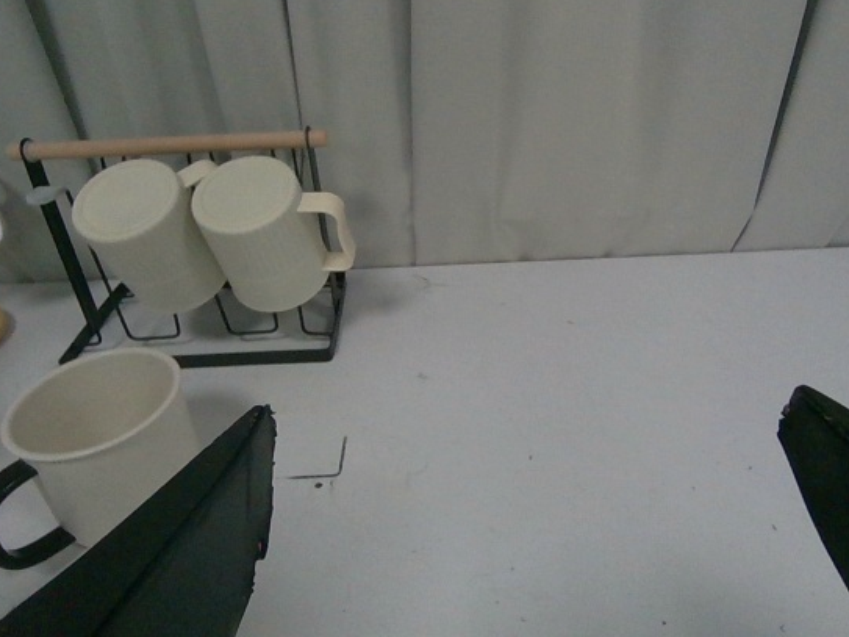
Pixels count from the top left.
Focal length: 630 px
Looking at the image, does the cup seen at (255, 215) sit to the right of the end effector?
No
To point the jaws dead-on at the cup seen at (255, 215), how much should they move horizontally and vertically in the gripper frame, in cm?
14.3 centimeters to the left; 11.0 centimeters down
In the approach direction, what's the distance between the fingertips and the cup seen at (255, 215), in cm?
30.8 centimeters
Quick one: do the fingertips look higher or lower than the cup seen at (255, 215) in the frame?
Lower
